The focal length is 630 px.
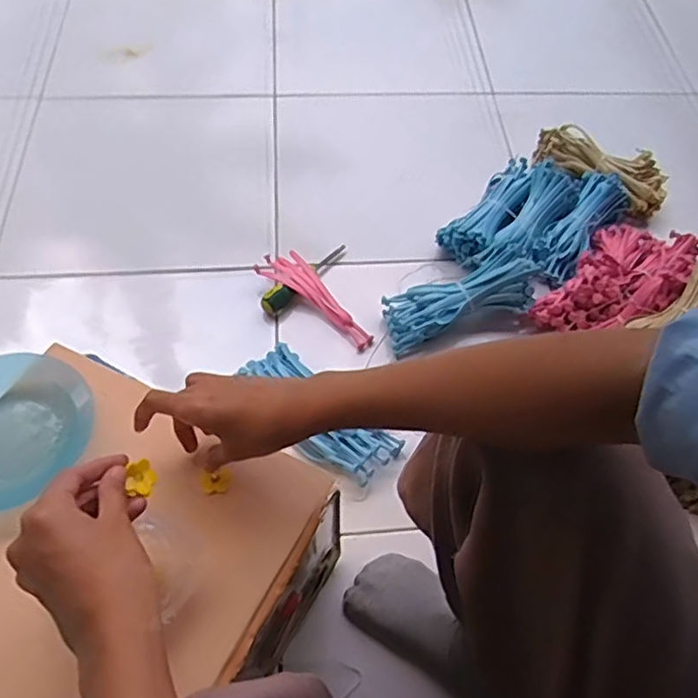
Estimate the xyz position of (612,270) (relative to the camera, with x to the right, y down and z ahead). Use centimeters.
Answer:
(32.9, -9.8, 77.1)

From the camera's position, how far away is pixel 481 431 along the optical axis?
13.90 inches

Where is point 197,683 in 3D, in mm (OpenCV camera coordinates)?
(-98, 217, 408)

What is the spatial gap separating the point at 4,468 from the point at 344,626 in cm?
37.0

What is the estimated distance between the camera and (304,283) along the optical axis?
0.863 meters

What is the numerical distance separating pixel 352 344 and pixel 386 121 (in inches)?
21.01

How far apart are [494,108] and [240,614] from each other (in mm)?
947

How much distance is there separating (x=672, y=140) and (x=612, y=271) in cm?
67.2

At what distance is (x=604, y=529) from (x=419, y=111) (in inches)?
35.43

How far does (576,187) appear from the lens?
3.017ft

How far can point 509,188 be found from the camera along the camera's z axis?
91.8 centimetres

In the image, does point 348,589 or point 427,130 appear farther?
point 427,130

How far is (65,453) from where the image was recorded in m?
0.495

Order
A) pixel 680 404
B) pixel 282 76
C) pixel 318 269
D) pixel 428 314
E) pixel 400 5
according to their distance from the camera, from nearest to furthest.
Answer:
pixel 680 404
pixel 428 314
pixel 318 269
pixel 400 5
pixel 282 76

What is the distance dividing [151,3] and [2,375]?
1107 mm

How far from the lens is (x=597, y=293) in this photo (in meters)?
0.770

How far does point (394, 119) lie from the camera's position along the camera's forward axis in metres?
1.160

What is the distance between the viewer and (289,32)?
1406 mm

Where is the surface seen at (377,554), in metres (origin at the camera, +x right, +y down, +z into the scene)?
(0.032, 0.230, 0.696)

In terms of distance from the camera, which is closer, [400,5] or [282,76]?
[400,5]

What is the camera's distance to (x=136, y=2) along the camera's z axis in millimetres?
1342

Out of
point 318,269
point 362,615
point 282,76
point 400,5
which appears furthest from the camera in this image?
point 282,76

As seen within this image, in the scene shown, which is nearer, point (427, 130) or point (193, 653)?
point (193, 653)
